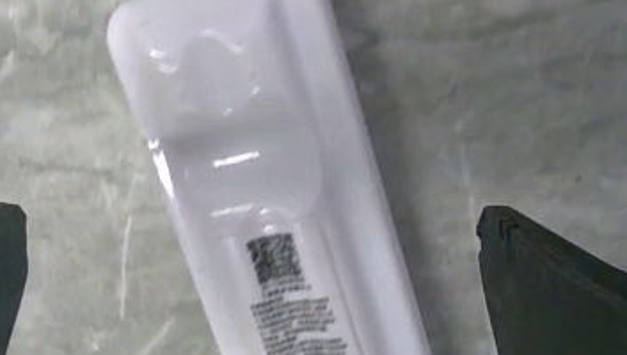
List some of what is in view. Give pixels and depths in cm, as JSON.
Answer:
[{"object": "remote", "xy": [283, 249], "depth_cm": 17.4}]

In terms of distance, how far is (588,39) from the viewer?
16.9 cm

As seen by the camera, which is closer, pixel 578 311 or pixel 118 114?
pixel 578 311

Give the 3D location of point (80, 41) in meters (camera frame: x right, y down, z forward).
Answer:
(-0.057, -0.033, 0.183)

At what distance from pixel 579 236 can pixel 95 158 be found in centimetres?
12.0

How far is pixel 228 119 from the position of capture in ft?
0.547

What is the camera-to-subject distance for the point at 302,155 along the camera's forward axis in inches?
6.60

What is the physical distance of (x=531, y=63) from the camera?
0.564ft

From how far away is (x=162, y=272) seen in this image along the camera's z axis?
0.672ft

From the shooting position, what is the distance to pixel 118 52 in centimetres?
16.7

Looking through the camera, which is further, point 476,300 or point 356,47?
point 476,300

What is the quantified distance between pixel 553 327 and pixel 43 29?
0.446 feet

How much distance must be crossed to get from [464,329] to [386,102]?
63 mm

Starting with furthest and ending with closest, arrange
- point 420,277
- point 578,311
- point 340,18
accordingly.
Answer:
point 420,277 > point 340,18 > point 578,311

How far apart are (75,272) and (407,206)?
9.1 cm

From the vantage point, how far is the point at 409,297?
0.599ft

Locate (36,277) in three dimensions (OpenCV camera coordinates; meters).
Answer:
(-0.076, 0.027, 0.211)

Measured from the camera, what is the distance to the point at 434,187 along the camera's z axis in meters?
0.186
